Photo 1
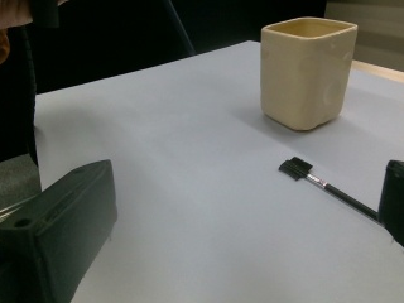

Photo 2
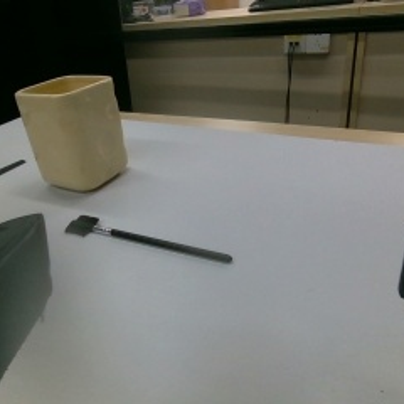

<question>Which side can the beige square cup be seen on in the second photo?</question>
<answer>left</answer>
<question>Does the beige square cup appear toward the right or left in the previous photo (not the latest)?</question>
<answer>right</answer>
